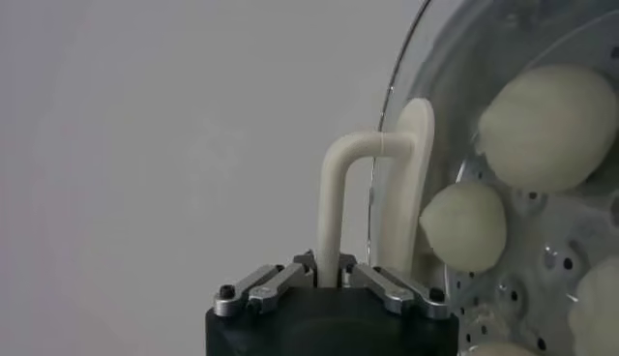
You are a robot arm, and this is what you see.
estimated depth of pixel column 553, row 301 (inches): 8
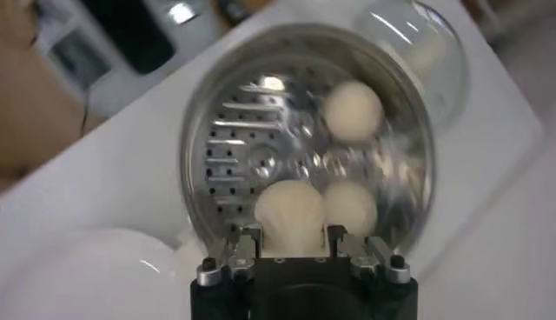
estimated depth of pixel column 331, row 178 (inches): 15
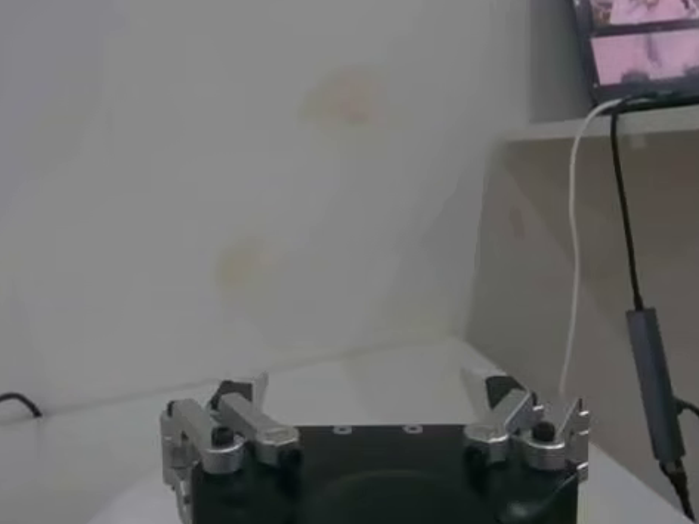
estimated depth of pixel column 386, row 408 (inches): 20
